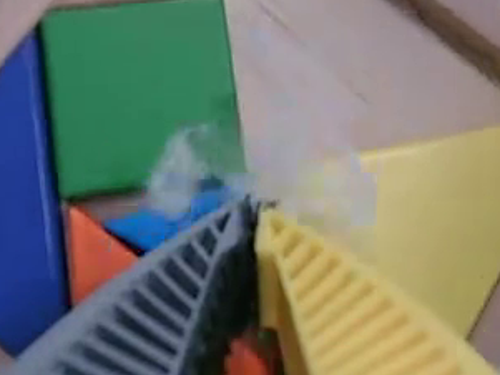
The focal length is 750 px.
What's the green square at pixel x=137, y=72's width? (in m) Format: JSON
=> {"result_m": 0.034}
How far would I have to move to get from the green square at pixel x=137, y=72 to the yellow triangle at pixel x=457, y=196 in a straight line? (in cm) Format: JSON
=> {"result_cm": 6.4}
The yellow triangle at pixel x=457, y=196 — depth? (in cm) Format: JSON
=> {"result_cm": 14.1}
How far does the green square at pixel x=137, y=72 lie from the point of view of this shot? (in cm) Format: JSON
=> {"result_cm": 14.0}
